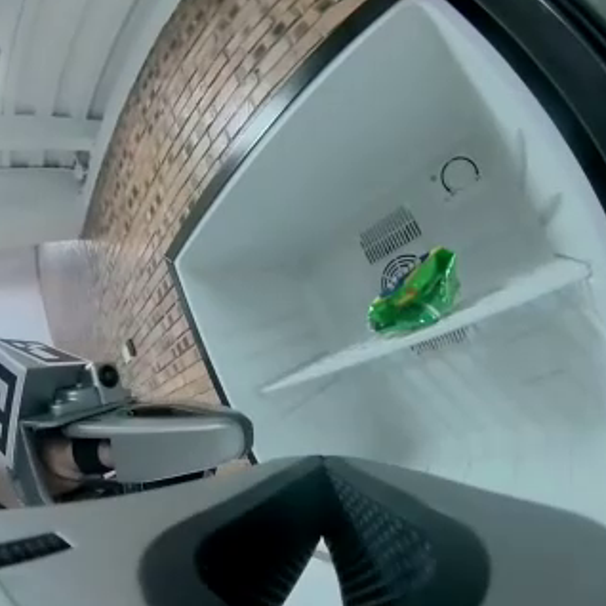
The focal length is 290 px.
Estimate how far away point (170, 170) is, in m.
0.906
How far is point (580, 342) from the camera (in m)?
0.258
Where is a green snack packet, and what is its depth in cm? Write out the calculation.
Position in the image: (410, 290)
Opposite edges: (383, 332), (456, 267)
Apparent size = √((456 - 383)² + (332 - 267)²) = 98 px
Physical size ≈ 8.2 cm
Distance from the camera = focal length · physical size / apparent size = 290 · 8.2 / 98 = 24.3 cm
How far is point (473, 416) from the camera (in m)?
0.352
